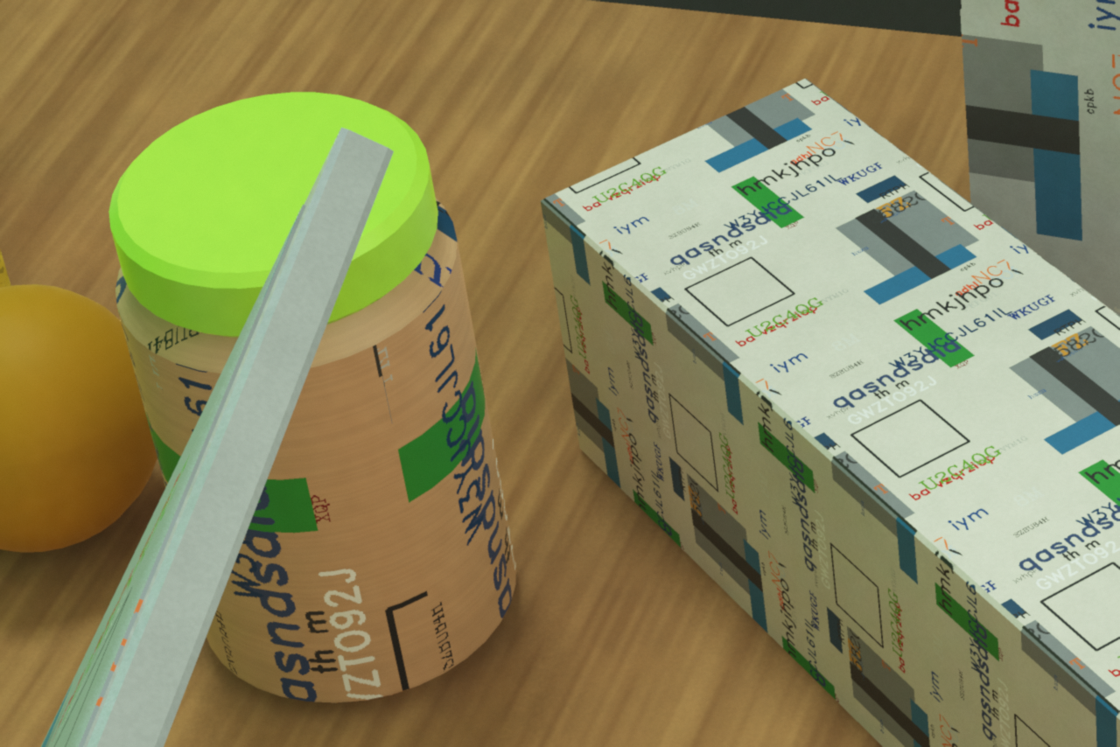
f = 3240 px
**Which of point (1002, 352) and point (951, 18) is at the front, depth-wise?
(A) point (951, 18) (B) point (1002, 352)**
(B)

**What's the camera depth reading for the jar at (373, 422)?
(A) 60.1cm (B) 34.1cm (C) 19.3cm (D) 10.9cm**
(A)

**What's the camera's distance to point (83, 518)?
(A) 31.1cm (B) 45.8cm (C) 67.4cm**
(C)

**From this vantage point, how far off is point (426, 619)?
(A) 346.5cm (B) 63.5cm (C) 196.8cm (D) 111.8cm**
(B)

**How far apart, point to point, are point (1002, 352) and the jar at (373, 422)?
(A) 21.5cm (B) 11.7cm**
(B)

